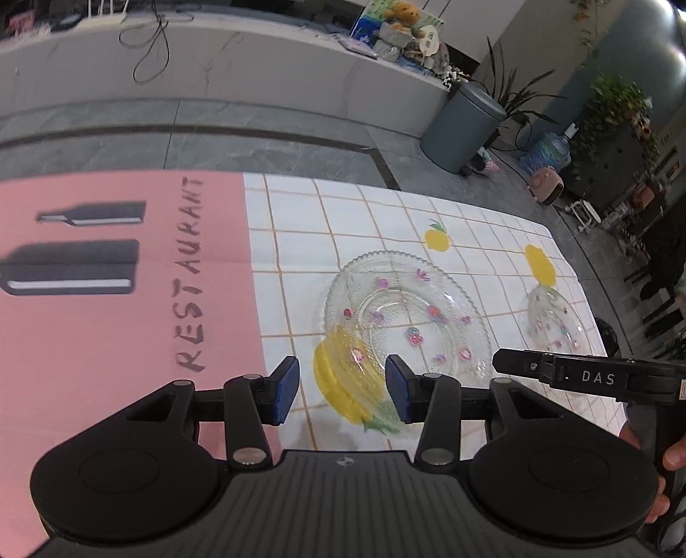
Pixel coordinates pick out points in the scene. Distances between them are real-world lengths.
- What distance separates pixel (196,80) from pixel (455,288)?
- 1129 mm
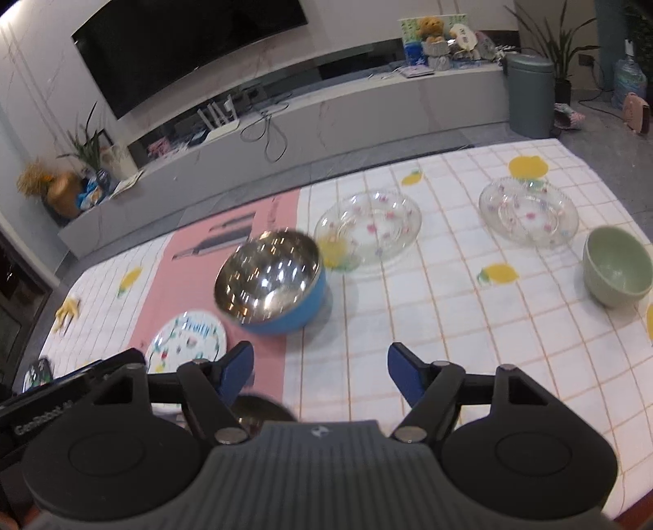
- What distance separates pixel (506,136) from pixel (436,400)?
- 1535 mm
